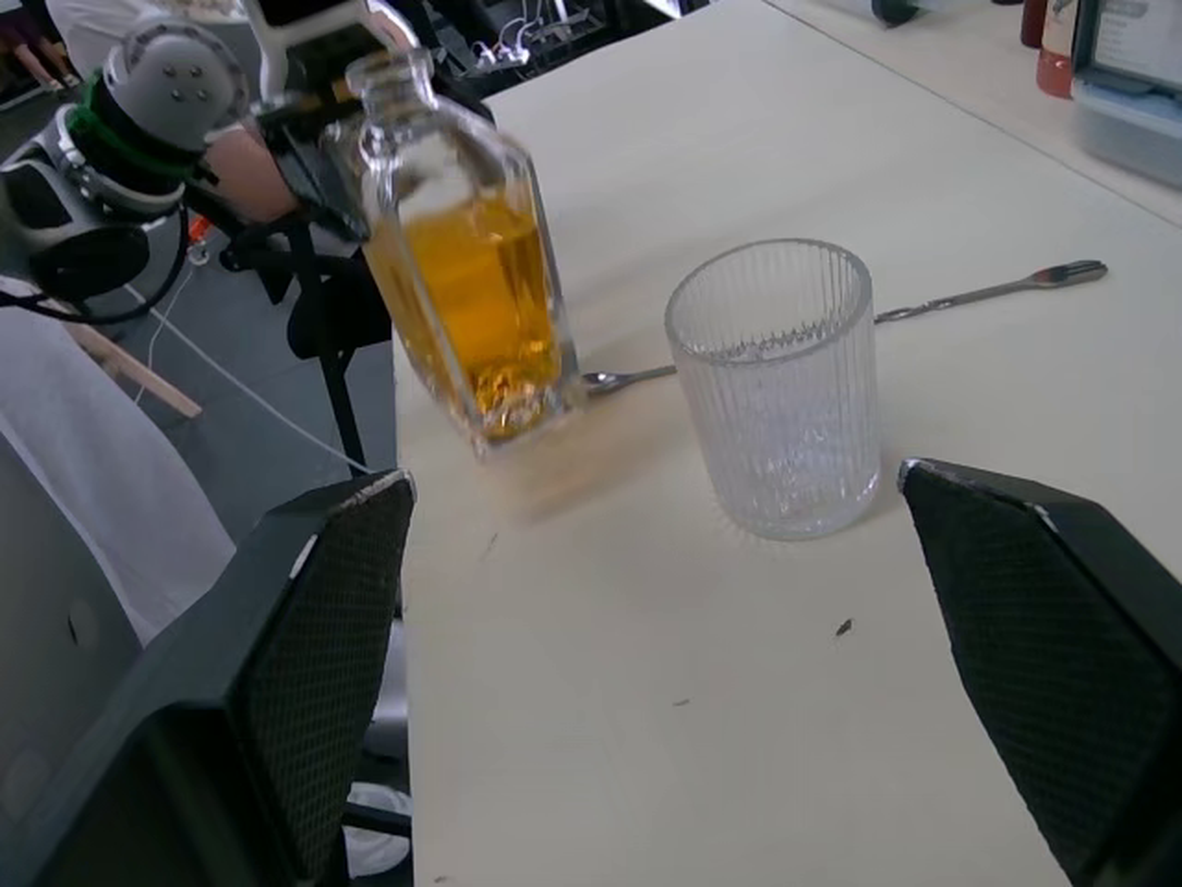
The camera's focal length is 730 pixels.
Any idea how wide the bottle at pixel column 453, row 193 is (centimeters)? 6.7 cm, roughly.
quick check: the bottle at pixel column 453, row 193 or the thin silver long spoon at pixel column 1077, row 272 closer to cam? The bottle is closest.
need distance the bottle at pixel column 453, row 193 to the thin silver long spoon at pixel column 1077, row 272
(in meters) They're about 0.283 m apart.
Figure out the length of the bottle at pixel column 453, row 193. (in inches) My estimate is 5.9 in.
